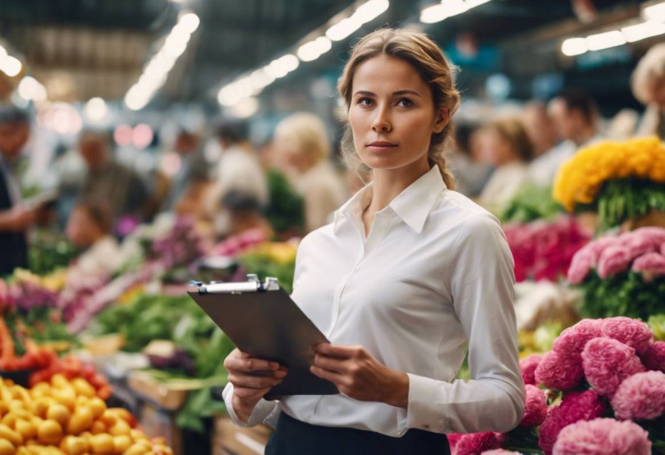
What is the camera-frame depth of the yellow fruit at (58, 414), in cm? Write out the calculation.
Opposite edges: (47, 408), (69, 417)
True size across the line of sight ≈ 7.8 cm
Apparent size = sqrt((69 - 47)^2 + (417 - 408)^2) = 24 px
Focal length ≈ 740 px
Depth = focal length * true size / apparent size = 740 * 7.8 / 24 = 240.5 cm
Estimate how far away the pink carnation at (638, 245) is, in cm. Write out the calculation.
Opposite edges: (627, 252), (659, 242)
True size across the line of sight ≈ 11.8 cm
Apparent size = sqrt((659 - 627)^2 + (252 - 242)^2) = 34 px
Depth = focal length * true size / apparent size = 740 * 11.8 / 34 = 256.8 cm
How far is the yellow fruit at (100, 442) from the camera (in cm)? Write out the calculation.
Opposite edges: (90, 443), (113, 443)
True size across the line of sight ≈ 7.6 cm
Apparent size = 113 - 90 = 23 px
Depth = focal length * true size / apparent size = 740 * 7.6 / 23 = 244.5 cm
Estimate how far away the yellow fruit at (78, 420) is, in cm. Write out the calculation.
Opposite edges: (79, 406), (79, 433)
True size across the line of sight ≈ 8.9 cm
Apparent size = 433 - 406 = 27 px
Depth = focal length * true size / apparent size = 740 * 8.9 / 27 = 243.9 cm
